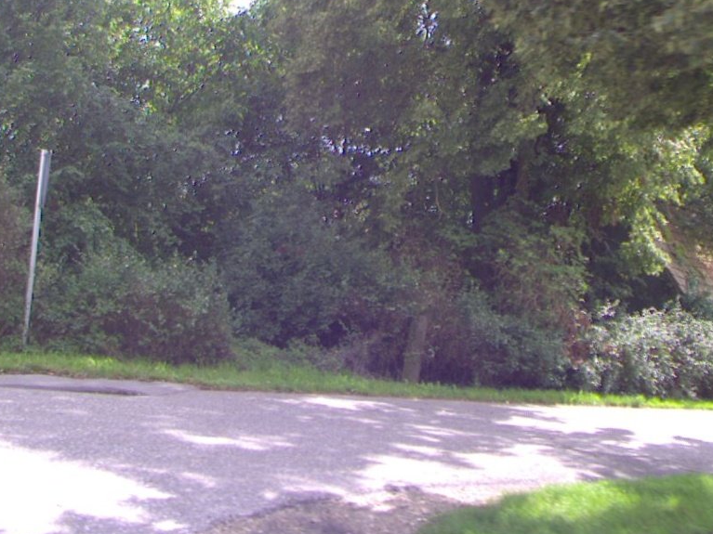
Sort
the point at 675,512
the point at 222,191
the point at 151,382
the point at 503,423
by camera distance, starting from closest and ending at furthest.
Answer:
1. the point at 675,512
2. the point at 151,382
3. the point at 503,423
4. the point at 222,191

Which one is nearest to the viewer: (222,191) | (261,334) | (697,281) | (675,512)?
(675,512)

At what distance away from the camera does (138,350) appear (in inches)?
520

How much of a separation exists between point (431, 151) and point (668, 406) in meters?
6.49

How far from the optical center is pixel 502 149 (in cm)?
1796

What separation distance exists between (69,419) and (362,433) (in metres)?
3.18

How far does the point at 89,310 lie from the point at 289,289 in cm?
413

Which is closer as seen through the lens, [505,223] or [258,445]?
[258,445]

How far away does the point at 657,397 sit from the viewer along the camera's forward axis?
17.8 m

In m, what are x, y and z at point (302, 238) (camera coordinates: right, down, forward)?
(-1.03, -0.51, 17.05)

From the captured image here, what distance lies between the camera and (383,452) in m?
9.04

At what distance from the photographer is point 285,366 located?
14258 mm

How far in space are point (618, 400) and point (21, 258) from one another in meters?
10.5

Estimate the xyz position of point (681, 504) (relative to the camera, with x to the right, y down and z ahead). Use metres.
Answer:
(2.55, 1.80, 7.33)

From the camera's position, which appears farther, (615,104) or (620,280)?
(620,280)

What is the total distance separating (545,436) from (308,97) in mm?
8974

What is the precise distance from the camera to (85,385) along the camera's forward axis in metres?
10.5

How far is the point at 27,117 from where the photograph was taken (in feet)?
53.2

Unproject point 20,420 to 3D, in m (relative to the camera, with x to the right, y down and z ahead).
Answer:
(-2.97, 1.30, 7.92)

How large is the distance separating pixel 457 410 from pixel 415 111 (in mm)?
7431

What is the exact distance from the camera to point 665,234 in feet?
76.0

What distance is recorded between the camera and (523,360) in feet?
53.4
